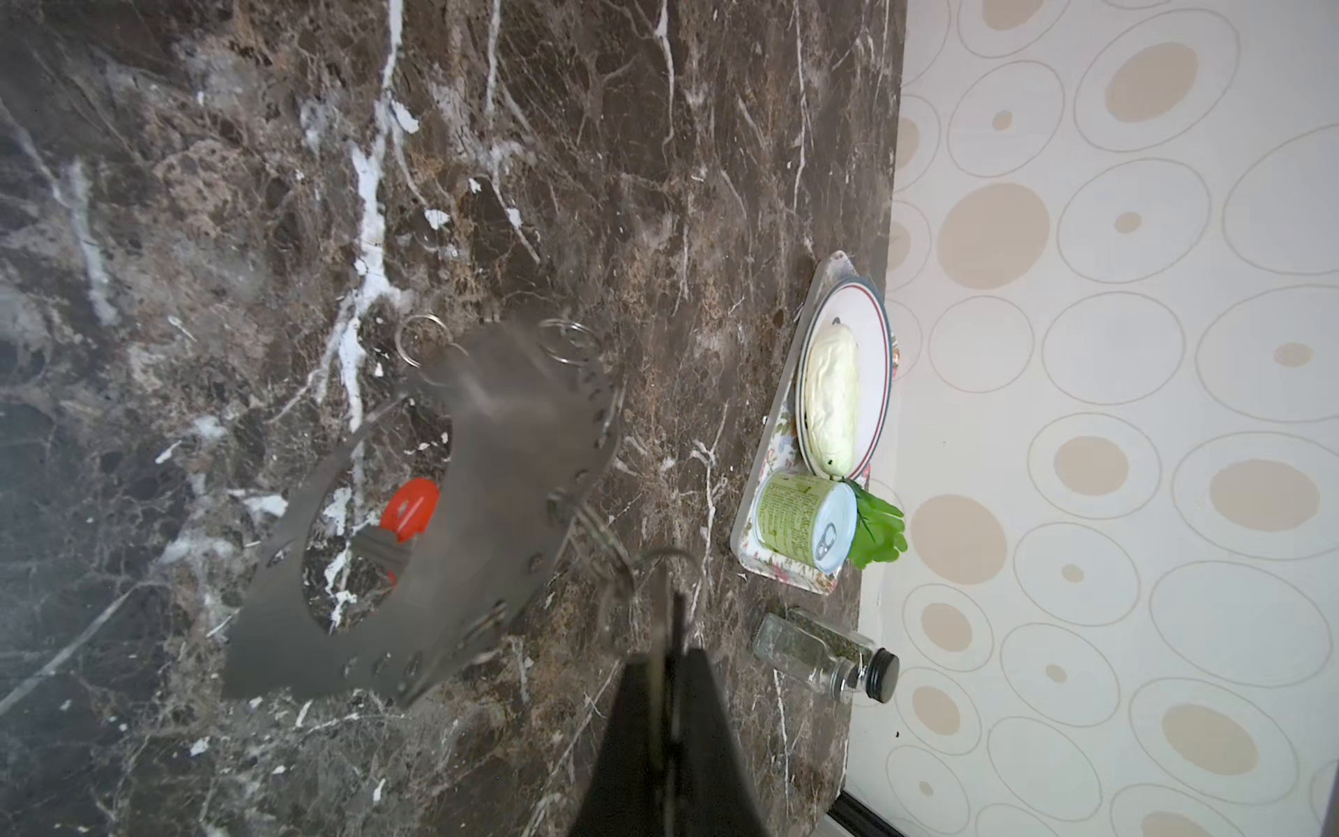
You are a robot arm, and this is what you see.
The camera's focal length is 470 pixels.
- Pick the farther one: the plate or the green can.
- The plate.
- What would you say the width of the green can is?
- 0.092 meters.
